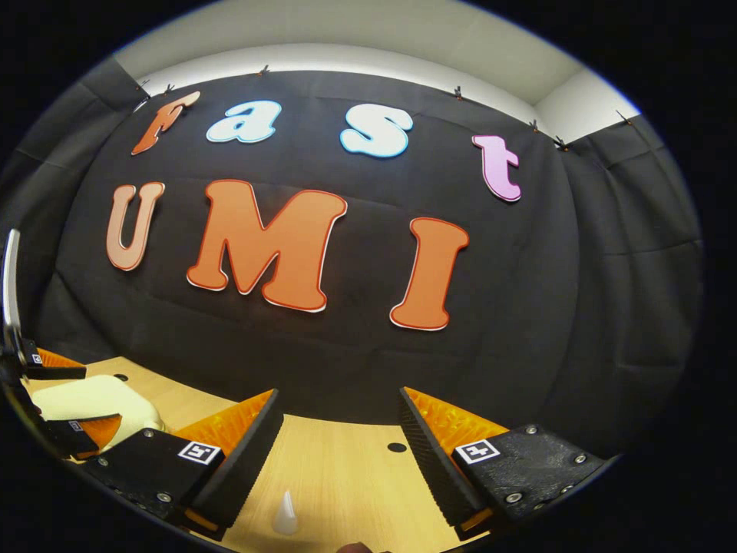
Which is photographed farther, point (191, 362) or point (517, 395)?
point (517, 395)

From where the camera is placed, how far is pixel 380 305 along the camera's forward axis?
578 mm

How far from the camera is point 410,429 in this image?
0.11 meters

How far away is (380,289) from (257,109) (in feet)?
2.32

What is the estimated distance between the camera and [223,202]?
0.51 metres

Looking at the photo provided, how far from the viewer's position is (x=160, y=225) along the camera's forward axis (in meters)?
0.47

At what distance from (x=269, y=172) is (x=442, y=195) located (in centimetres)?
44.2

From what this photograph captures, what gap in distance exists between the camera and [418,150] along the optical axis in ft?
1.86

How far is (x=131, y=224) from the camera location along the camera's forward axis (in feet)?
1.48

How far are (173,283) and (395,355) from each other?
622mm

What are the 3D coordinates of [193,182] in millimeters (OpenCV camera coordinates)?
(-458, -298, 492)

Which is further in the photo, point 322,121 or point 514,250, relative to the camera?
point 514,250

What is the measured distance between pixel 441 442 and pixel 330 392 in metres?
0.59

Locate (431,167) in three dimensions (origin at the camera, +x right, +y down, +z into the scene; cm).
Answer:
(17.2, -32.1, 57.4)

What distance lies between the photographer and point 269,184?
526 mm

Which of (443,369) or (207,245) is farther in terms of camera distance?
(443,369)

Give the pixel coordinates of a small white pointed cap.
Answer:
(285, 514)

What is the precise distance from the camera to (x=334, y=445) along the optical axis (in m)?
0.48
